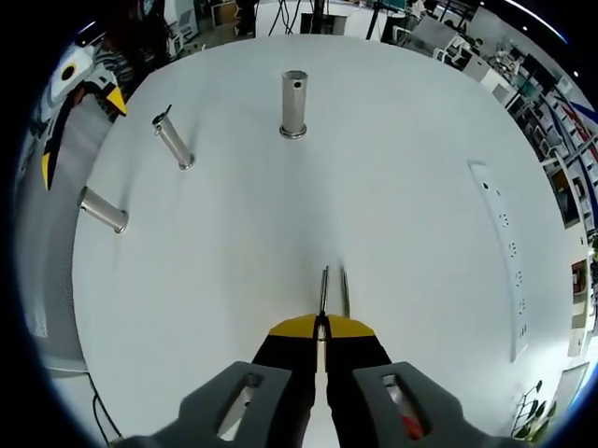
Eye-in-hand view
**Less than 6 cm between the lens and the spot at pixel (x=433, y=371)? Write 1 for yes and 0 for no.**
0

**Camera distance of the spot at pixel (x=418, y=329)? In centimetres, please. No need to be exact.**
roughly 13 cm

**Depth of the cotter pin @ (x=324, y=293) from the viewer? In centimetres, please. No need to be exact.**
roughly 13 cm

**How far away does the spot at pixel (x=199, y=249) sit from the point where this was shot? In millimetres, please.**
roughly 135 mm

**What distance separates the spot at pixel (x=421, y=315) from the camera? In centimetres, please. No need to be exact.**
roughly 13 cm

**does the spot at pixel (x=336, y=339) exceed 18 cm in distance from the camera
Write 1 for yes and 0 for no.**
0

